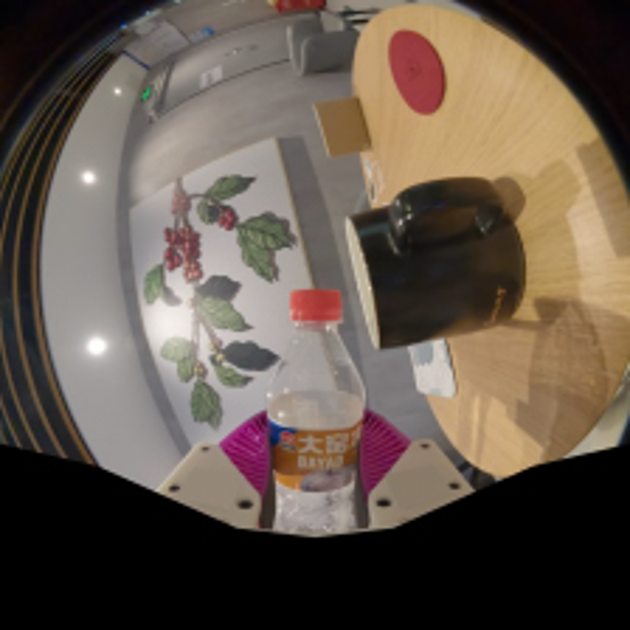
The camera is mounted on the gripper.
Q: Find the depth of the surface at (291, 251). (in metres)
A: 1.255
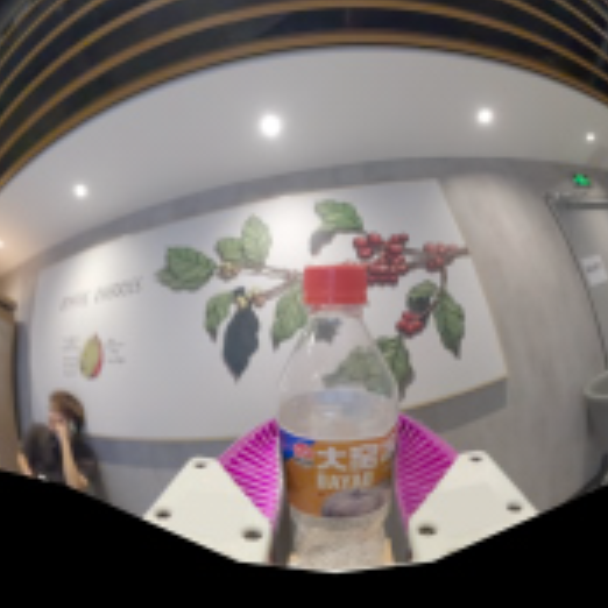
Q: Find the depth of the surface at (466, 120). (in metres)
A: 1.438
